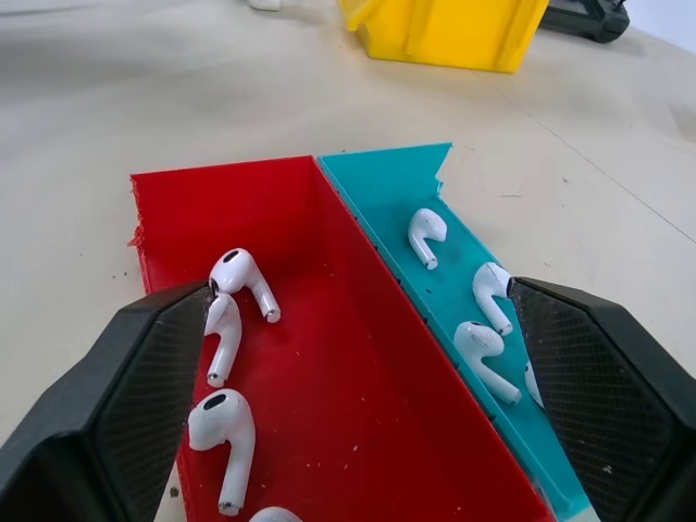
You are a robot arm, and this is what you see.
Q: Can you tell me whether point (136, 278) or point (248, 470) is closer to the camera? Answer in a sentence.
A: Pretty sure it's point (248, 470).
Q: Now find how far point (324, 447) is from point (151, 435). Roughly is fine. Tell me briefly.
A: Estimated: 9 cm.
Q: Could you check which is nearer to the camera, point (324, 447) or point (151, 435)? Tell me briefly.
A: Point (151, 435), by the look of it.
